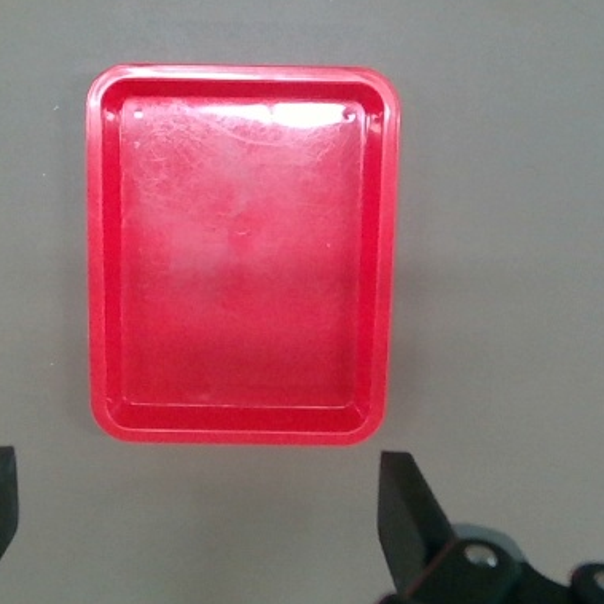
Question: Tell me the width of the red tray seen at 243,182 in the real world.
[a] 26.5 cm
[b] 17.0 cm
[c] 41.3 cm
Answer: [a]

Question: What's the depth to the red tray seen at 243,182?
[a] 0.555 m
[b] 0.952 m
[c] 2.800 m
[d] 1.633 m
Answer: [a]

